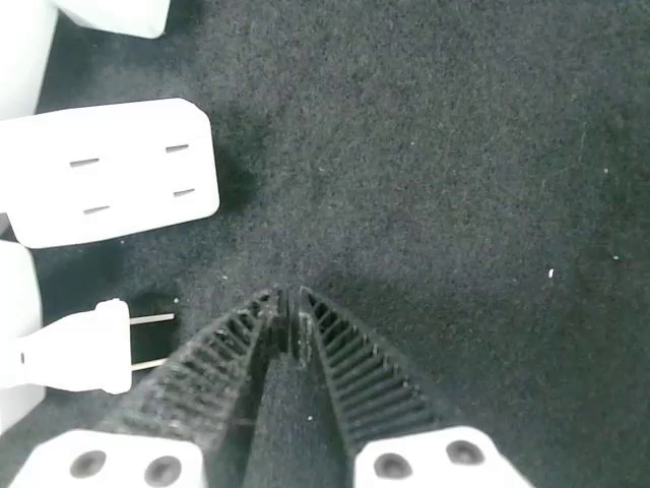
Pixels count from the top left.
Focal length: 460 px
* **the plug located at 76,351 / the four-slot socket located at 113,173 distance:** 0.046 m
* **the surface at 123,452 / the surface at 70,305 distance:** 0.077 m
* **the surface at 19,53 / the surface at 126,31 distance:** 0.029 m
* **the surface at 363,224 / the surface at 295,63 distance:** 0.053 m
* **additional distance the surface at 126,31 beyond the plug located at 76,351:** 0.020 m
